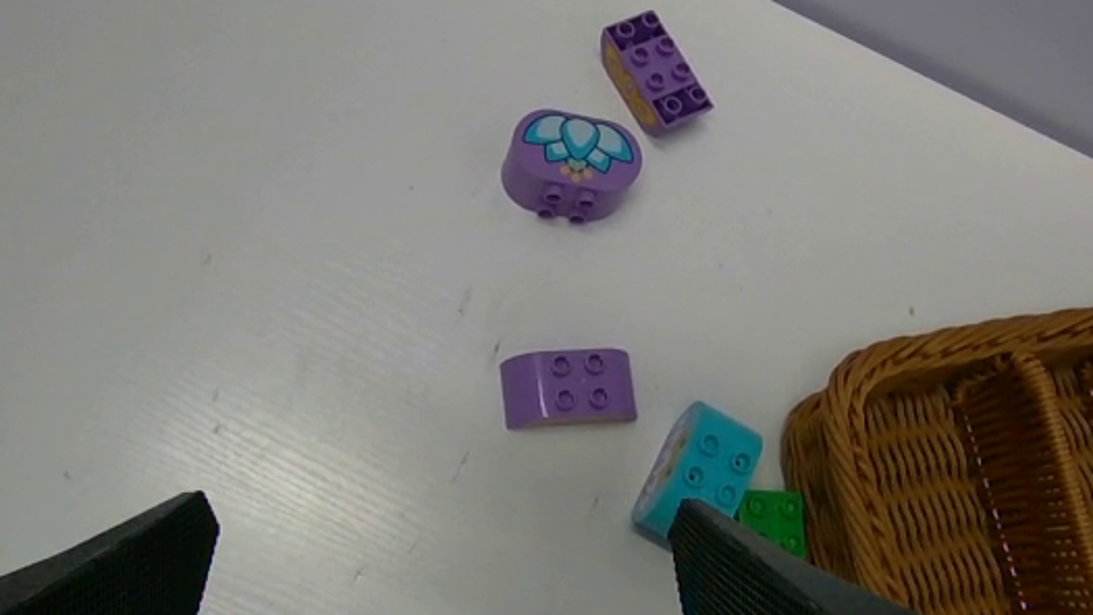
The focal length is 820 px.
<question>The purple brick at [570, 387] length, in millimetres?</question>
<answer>59 mm.</answer>
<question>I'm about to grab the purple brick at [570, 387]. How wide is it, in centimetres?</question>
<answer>3.3 cm.</answer>
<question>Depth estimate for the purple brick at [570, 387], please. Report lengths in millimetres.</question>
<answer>366 mm.</answer>
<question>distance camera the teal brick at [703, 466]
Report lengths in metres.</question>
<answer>0.348 m.</answer>
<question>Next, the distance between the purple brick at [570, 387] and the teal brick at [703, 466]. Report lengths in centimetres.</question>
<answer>6.7 cm.</answer>
